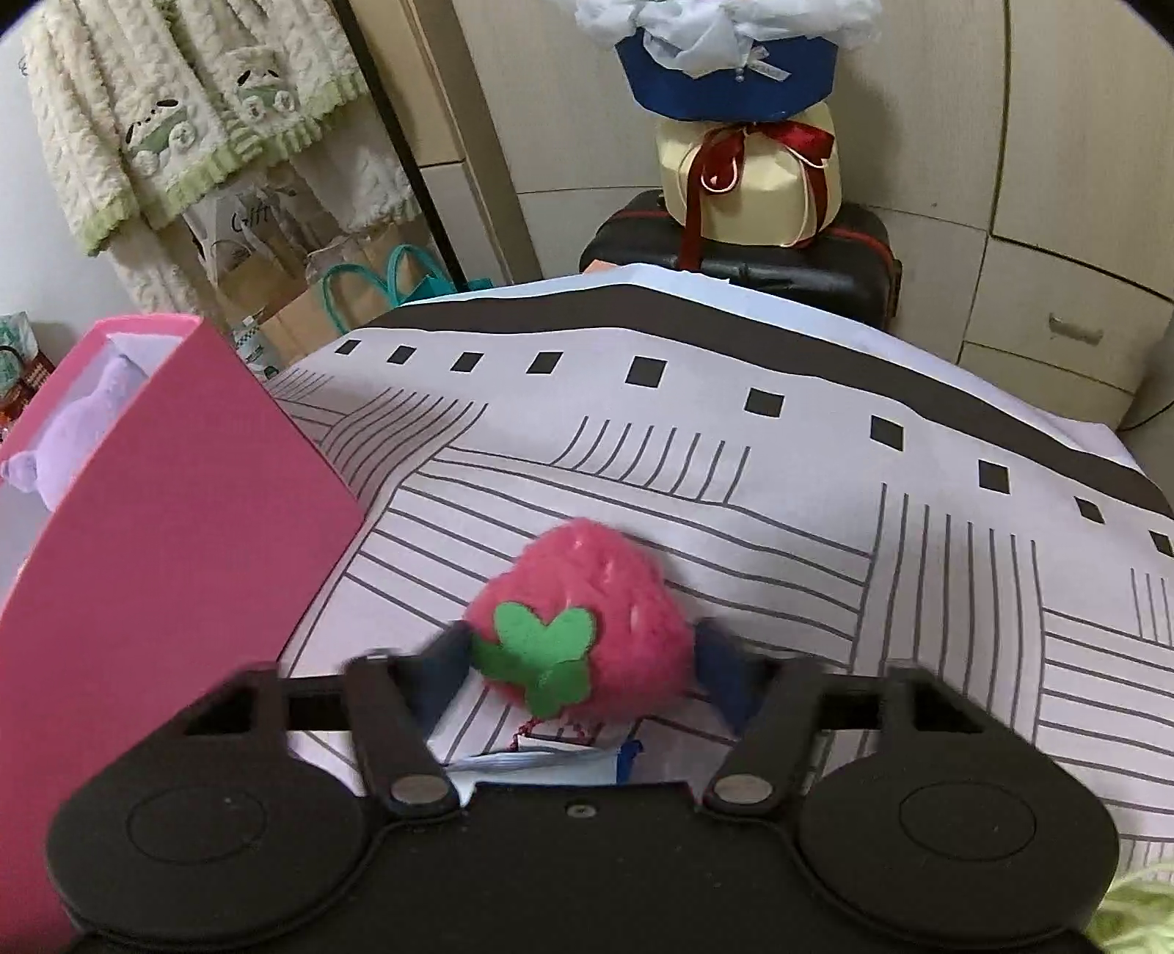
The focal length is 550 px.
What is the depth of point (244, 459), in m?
0.159
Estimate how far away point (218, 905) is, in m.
0.032
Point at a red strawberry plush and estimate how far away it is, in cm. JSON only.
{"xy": [585, 634], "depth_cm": 13.4}
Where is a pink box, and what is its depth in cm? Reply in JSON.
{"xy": [202, 528], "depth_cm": 14.8}
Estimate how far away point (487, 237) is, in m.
1.001
